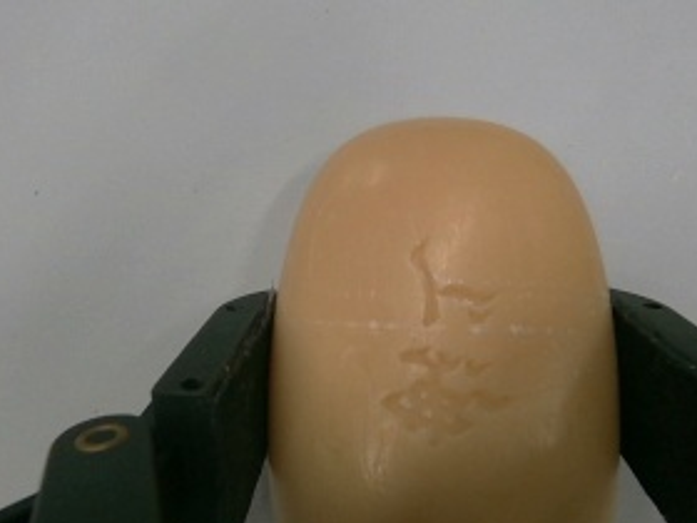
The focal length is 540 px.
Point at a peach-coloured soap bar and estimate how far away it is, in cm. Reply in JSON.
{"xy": [441, 404], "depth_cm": 7.3}
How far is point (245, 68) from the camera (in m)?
0.128
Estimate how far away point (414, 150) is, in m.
0.087
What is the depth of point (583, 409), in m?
0.077
